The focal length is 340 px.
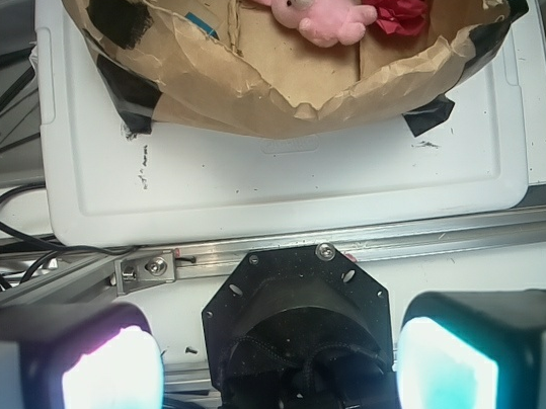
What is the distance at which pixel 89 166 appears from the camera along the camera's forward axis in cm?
30.9

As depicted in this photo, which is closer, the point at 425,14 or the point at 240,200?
the point at 425,14

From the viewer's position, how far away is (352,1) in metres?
0.27

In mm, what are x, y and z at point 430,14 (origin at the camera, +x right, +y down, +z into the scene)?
(118, -143, 244)

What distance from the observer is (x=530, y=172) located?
311 millimetres

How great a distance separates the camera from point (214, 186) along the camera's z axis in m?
0.31

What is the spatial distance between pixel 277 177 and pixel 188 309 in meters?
0.16

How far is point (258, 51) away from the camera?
272 mm

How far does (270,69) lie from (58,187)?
227 millimetres

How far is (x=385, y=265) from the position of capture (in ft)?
1.07

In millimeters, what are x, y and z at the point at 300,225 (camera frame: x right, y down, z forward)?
(25, 19, 312)

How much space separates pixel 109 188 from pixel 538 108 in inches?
16.56

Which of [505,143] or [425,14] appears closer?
[425,14]

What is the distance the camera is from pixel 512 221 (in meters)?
0.32

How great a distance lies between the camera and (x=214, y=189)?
31.1cm

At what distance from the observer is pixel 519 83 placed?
12.31 inches

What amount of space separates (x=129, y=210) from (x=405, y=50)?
27.8cm

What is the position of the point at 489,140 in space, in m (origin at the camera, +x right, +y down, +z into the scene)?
(0.206, -0.061, 0.312)

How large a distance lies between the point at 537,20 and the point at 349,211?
10.95 inches

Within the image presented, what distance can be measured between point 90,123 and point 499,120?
0.39 meters
